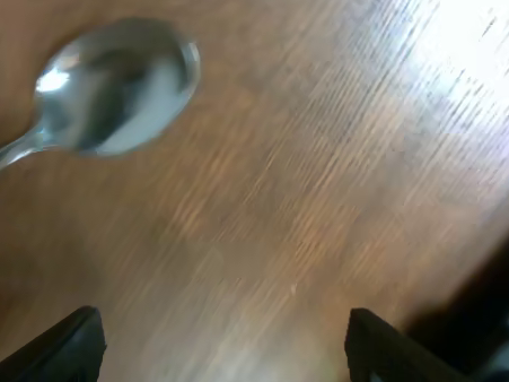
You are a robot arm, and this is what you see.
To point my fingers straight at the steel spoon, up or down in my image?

up

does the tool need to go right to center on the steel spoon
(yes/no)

no

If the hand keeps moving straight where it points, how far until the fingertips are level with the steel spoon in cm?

6.5 cm

